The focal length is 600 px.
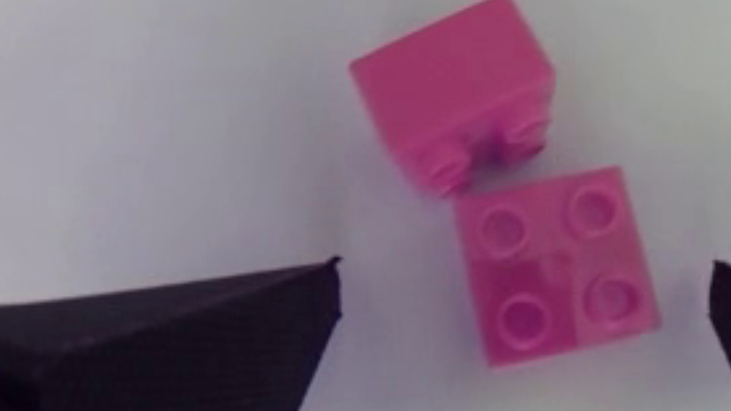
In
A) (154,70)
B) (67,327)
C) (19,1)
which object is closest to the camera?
(67,327)

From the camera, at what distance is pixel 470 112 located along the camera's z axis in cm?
9.6

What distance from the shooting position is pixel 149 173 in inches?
5.72

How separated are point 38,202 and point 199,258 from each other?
0.057 m

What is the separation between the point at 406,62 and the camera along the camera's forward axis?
10.0cm

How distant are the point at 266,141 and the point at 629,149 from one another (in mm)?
82

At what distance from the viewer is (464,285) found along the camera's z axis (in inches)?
4.85

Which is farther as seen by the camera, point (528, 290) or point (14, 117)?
point (14, 117)

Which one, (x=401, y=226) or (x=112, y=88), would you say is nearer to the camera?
(x=401, y=226)

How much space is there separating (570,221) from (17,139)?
0.155 m

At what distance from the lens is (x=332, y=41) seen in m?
0.140

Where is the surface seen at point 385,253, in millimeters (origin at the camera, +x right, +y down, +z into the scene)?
(4, 10, 128)

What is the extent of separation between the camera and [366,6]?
0.140m

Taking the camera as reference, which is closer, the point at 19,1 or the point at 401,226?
the point at 401,226

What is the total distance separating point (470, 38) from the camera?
0.098 meters

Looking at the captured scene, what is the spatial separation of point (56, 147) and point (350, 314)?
0.315ft

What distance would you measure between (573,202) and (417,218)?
37 mm

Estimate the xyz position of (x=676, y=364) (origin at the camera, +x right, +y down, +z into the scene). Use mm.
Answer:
(62, 35, 110)

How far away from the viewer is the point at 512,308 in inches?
4.06

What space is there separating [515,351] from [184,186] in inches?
3.36

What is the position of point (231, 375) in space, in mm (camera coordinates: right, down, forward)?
(-19, 22, 77)

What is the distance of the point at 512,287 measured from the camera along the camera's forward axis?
0.104 meters

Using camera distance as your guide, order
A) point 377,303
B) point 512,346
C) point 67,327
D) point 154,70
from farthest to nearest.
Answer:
point 154,70, point 377,303, point 512,346, point 67,327
